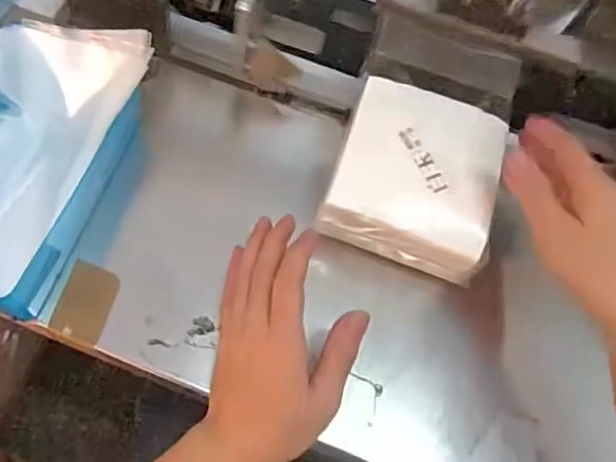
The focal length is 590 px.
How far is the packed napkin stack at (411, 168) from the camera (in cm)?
44.4
